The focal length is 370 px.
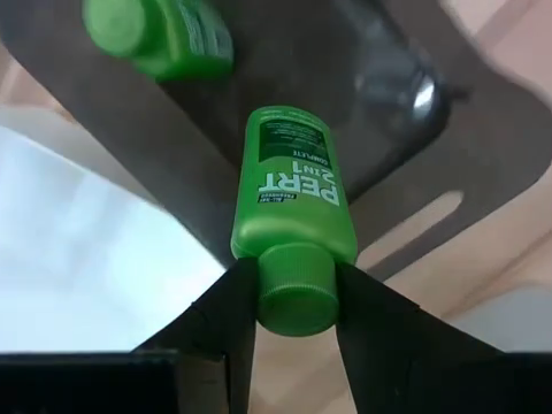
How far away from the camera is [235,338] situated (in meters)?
0.069

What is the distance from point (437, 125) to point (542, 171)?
8.1cm

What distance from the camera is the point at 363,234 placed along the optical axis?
0.800ft

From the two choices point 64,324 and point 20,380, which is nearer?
point 20,380

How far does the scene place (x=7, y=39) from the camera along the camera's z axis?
14.1 centimetres

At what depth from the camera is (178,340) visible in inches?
2.41

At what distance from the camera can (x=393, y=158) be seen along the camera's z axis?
0.738 feet

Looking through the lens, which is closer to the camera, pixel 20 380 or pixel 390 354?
pixel 20 380

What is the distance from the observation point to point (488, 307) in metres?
0.250

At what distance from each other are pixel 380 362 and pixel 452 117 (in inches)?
7.13

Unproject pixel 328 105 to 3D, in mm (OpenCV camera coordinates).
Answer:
(30, -59, 217)

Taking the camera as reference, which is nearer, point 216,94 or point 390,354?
point 390,354

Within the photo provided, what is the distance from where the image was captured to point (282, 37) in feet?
0.678

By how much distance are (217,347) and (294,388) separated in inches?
10.63

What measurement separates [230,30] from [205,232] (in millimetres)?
115

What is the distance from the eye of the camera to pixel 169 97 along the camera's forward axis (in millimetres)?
223

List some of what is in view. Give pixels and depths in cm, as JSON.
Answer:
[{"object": "green bottle", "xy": [291, 196], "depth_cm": 11.0}]

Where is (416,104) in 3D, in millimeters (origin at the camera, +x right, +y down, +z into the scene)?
(79, -58, 213)
